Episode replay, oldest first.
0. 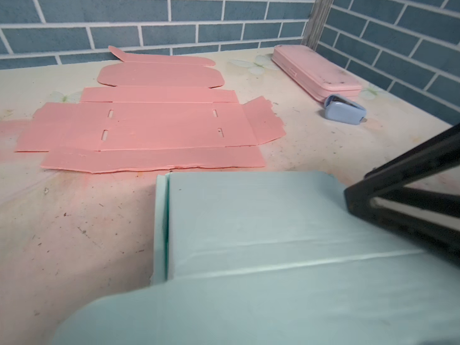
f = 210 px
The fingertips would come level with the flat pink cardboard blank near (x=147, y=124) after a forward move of 22.3 cm.
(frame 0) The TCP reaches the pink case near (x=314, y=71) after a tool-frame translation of 18.5 cm right, 6.9 cm up and 37.3 cm forward.
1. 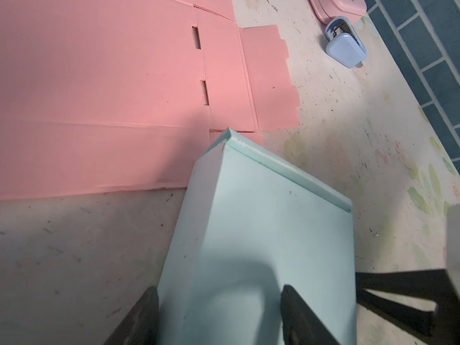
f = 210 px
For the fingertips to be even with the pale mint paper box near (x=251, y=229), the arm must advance 1.9 cm.
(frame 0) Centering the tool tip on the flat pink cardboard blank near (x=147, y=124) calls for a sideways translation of 9.4 cm left.
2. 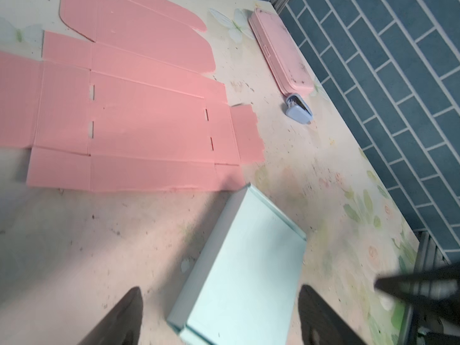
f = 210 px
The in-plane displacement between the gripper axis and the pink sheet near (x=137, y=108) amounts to 9.8 cm left and 3.8 cm up.
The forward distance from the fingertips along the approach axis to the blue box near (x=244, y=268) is 8.7 cm.
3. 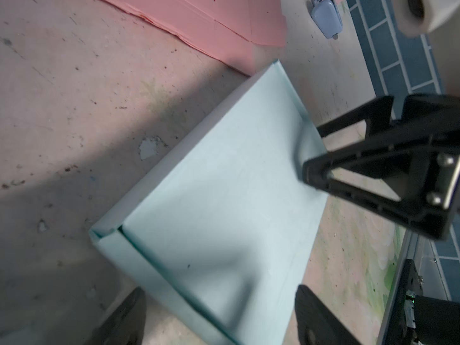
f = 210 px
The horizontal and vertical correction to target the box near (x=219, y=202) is 0.1 cm right and 3.0 cm up.
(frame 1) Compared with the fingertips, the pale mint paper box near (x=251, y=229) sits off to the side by 1.7 cm right.
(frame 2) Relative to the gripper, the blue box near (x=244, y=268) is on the right.
